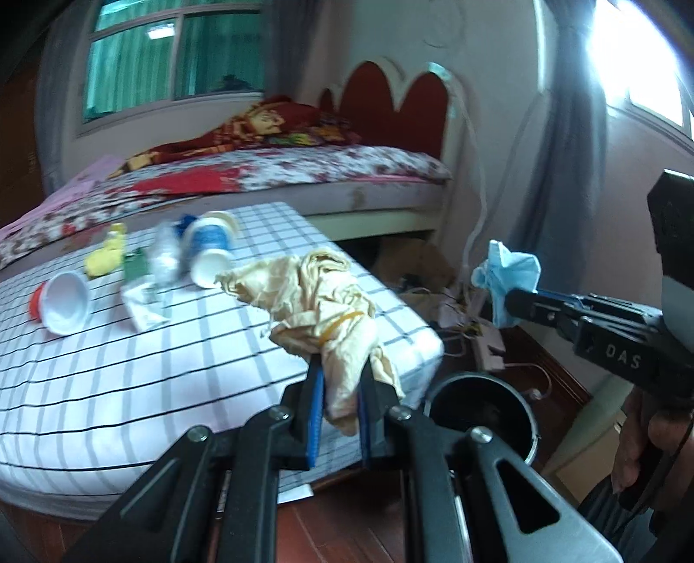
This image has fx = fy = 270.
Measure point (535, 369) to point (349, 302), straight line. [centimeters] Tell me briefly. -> My estimate is 96.9 cm.
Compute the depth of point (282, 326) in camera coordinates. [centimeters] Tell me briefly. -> Estimated at 11.8 cm.
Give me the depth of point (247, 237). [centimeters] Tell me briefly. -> Maybe 43.6 cm.
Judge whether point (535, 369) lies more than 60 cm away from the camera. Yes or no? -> yes
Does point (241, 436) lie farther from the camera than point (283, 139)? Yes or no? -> no
